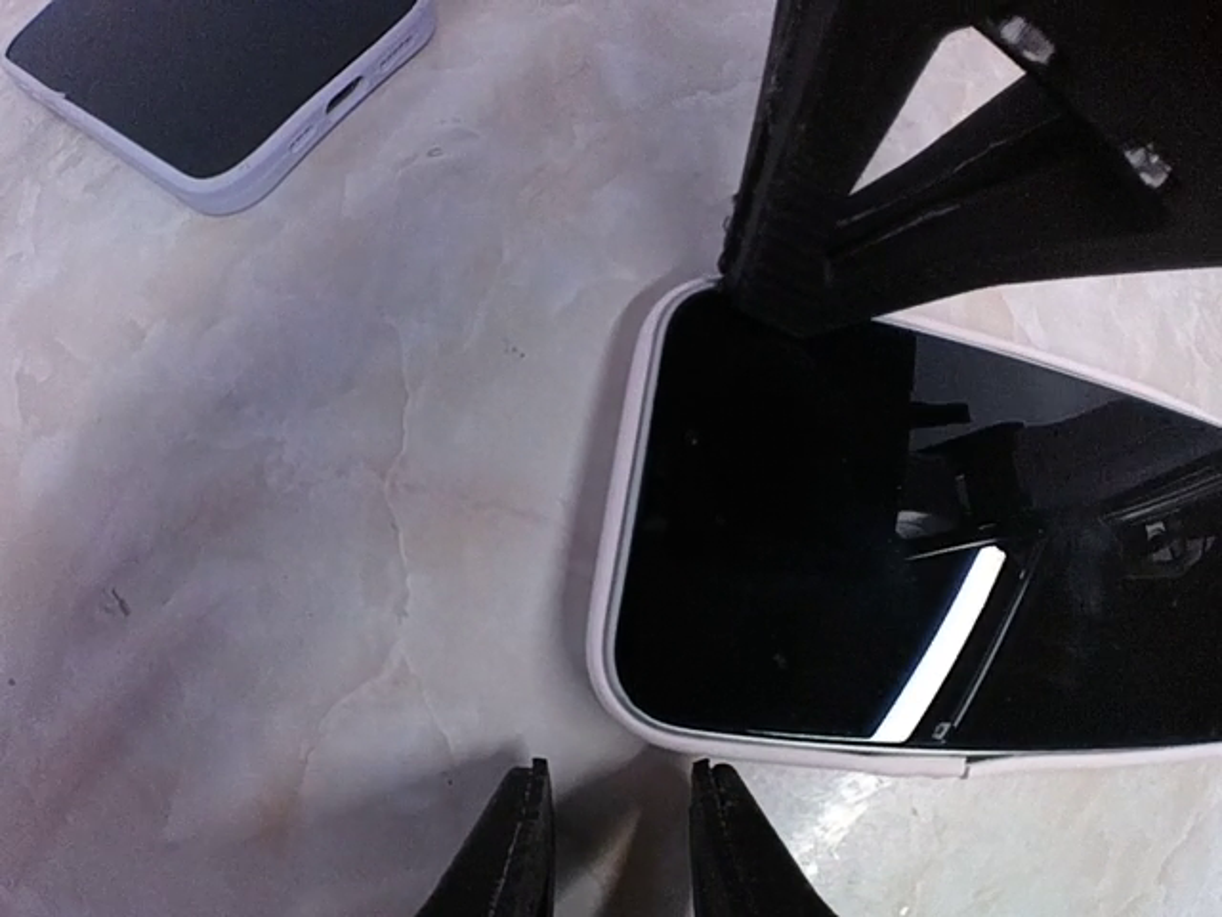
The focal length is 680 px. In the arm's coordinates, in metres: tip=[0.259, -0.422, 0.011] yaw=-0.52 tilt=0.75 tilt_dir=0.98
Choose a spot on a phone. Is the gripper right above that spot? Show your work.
Phone: pixel (210, 96)
Spot straight below the gripper: (619, 788)
Gap right in the picture: about -0.090 m
Gap up in the picture: about 0.135 m
Picture right, in the arm's axes = (cos(yaw), sin(yaw)) = (cos(-0.52), sin(-0.52)) = (0.868, -0.497)
Picture up, in the arm's axes = (-sin(yaw), cos(yaw)) = (0.497, 0.868)
Move = gap right * picture right + gap up * picture up = -0.090 * (0.868, -0.497) + 0.135 * (0.497, 0.868) = (-0.011, 0.162) m
Target = tip + move = (0.259, -0.422) + (-0.011, 0.162) = (0.248, -0.260) m
Distance to move = sqrt((-0.011)^2 + 0.162^2) = 0.162 m
Lined up (within 0.02 m)? 0.162 >= 0.02, so no
